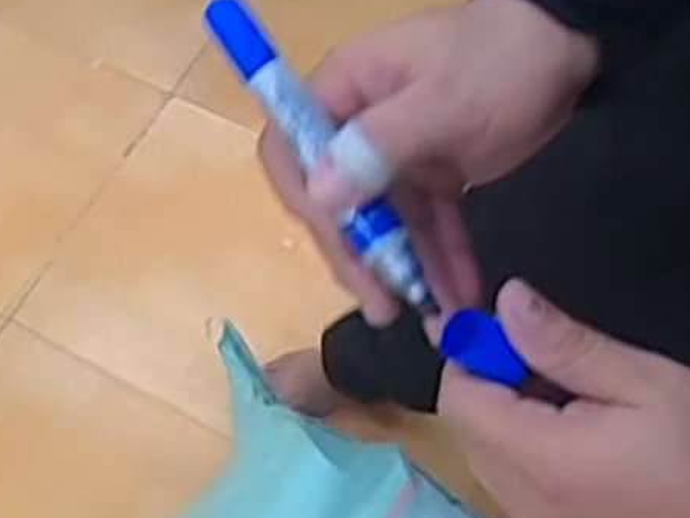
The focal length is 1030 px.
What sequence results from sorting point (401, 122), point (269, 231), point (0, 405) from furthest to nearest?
point (269, 231), point (0, 405), point (401, 122)

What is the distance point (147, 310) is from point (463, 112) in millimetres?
980

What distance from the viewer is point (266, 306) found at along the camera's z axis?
1.293 meters

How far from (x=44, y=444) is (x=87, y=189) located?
340 millimetres

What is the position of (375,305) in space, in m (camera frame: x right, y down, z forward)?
(0.011, 0.017, 0.373)

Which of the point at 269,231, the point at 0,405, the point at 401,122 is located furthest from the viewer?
the point at 269,231

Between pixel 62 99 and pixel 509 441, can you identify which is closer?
pixel 509 441

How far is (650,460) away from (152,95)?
115.7 cm

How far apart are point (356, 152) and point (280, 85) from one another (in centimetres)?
3.8

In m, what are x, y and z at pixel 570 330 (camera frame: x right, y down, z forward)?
(0.074, 0.023, 0.354)

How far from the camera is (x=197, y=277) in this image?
1294 mm

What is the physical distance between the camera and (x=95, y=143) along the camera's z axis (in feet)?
4.456

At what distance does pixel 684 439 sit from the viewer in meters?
0.332

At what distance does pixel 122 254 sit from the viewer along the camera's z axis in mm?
1292

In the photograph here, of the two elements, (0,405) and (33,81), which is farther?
(33,81)

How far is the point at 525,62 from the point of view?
0.348 metres

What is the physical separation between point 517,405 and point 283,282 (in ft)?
3.146

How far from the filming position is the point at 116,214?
1316 millimetres

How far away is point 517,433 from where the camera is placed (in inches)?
13.60

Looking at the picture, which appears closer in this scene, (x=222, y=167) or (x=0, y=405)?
(x=0, y=405)

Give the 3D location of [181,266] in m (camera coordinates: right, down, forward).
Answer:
(-0.207, 0.010, 1.297)

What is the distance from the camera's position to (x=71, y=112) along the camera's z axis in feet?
4.524

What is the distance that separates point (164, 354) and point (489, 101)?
0.966 m
